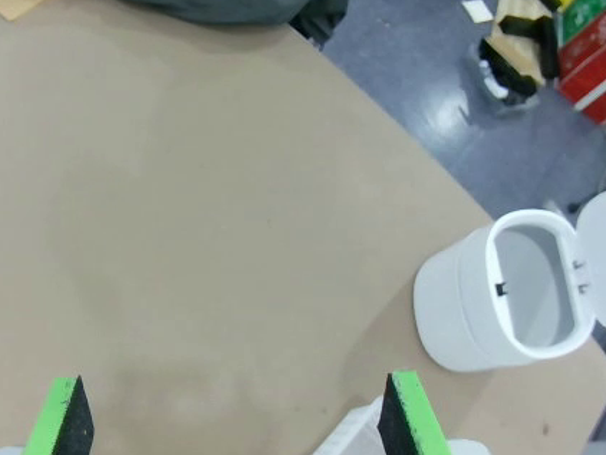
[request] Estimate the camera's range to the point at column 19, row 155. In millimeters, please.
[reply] That's 468 millimeters.
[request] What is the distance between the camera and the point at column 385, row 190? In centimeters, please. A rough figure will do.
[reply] It's 57 centimeters away.
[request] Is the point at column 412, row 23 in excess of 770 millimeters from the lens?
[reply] Yes.
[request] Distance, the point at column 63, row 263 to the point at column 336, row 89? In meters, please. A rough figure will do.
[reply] That's roughly 0.36 meters.
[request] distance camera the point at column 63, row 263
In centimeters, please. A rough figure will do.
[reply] The point at column 63, row 263 sits about 45 centimeters away.
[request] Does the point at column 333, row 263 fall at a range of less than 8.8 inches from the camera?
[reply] No.
